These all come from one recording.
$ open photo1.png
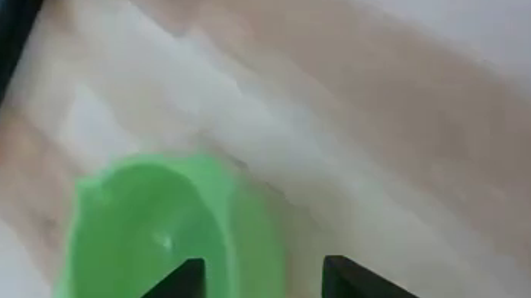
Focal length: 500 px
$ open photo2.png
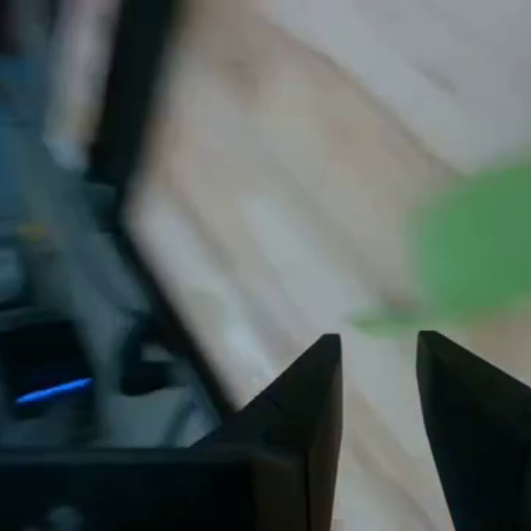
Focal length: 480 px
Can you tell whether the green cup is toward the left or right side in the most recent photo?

right

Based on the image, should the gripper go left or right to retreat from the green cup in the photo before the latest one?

right

